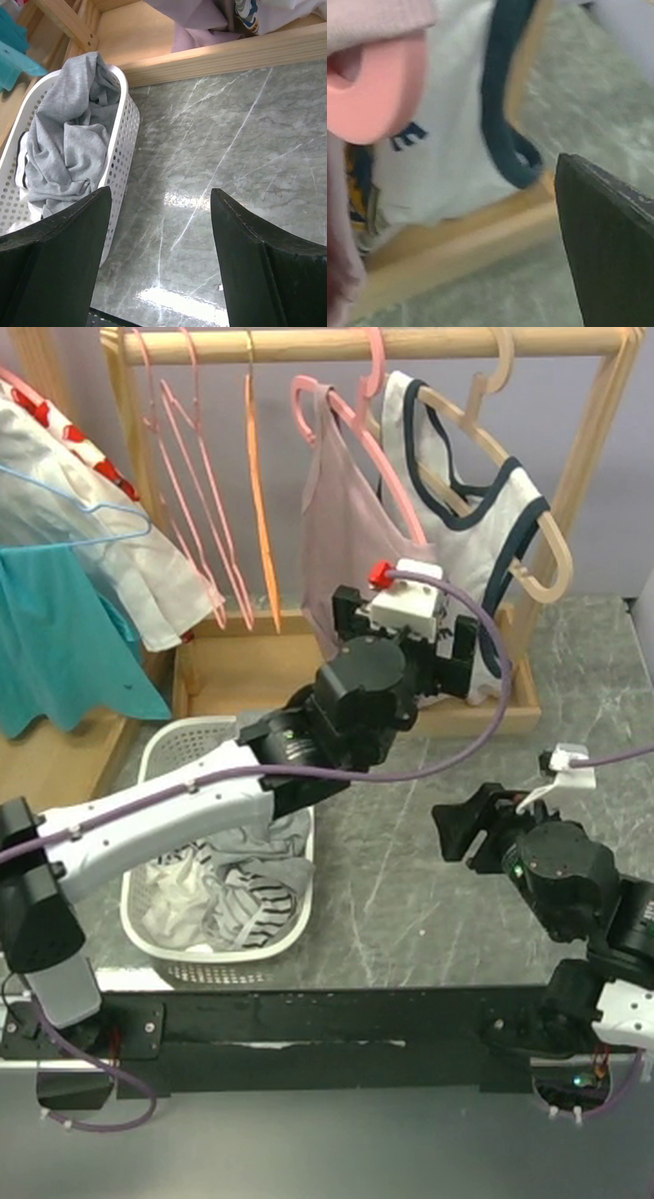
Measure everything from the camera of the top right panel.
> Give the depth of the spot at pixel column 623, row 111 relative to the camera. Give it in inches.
Around 27 in.
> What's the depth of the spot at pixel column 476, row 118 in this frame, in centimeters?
32 cm or so.
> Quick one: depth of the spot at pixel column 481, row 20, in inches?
The camera is 11 in from the spot at pixel column 481, row 20.
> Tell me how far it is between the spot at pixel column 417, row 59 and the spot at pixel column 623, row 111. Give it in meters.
It comes to 0.60 m.
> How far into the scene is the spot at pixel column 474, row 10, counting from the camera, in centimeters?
27 cm from the camera.
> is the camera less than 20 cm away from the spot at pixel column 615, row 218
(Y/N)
Y
